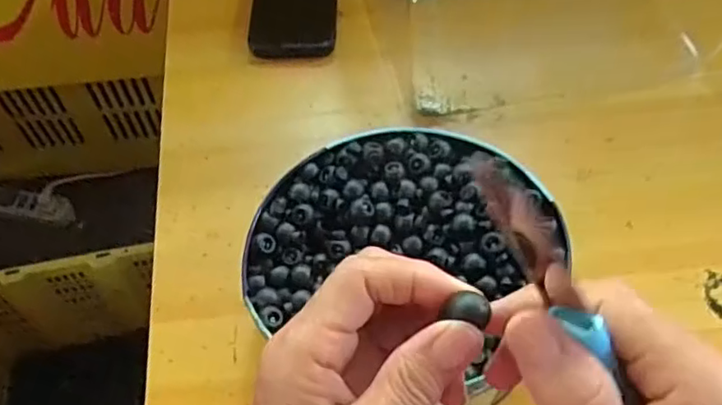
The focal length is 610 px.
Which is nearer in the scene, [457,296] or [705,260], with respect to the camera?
[457,296]

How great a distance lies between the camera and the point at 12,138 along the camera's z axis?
1.03m

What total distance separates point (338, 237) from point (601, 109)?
26.6cm

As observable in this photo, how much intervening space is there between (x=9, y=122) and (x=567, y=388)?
3.450 feet

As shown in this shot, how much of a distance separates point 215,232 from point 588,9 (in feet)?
1.37

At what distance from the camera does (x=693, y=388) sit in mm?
191

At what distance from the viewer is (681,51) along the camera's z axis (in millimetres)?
572

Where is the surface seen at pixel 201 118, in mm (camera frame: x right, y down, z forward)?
(-136, -69, 515)

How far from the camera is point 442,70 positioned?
1.900 feet

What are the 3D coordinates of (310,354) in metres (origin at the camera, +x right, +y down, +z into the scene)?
(-0.018, 0.054, 0.211)

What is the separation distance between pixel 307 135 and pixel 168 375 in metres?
0.23

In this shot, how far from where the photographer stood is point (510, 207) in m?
0.39

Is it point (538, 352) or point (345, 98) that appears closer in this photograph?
point (538, 352)

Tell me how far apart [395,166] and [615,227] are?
18.1 cm

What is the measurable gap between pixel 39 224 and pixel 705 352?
3.665ft

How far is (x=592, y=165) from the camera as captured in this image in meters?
0.50

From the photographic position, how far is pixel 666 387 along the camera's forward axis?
196mm

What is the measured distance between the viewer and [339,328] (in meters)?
0.22

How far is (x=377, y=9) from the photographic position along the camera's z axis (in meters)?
0.59

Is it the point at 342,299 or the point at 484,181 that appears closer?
the point at 342,299

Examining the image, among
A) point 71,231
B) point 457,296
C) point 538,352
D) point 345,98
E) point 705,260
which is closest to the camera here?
point 538,352

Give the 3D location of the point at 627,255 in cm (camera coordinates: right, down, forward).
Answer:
(19.1, 4.1, 45.6)

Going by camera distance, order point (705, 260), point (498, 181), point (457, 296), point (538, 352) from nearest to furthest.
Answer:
1. point (538, 352)
2. point (457, 296)
3. point (498, 181)
4. point (705, 260)
